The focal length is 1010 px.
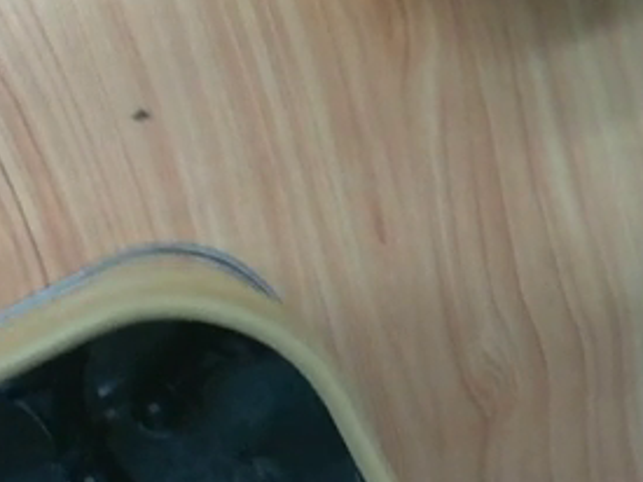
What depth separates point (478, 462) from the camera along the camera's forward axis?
16.1 cm

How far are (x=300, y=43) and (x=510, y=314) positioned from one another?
0.052 meters

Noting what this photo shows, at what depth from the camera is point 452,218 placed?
157 mm

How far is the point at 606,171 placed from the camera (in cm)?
16.1

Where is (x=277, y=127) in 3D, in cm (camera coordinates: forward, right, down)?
(15.2, -0.7, -1.6)

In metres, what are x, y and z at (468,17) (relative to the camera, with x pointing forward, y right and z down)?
(0.155, 0.020, -0.032)

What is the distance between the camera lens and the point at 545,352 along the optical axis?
0.530ft

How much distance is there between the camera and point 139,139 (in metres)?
0.148

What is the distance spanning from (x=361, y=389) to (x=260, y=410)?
0.017 meters

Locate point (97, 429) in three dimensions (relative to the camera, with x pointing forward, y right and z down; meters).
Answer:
(0.148, -0.034, 0.028)

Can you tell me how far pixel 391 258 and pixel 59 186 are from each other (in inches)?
2.00

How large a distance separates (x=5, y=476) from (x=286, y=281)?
5.2 centimetres

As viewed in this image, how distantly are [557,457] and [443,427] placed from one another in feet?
0.062

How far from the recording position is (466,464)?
0.161 meters

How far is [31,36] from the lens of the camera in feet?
0.474

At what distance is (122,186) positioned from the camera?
0.148 meters

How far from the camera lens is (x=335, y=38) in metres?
0.152
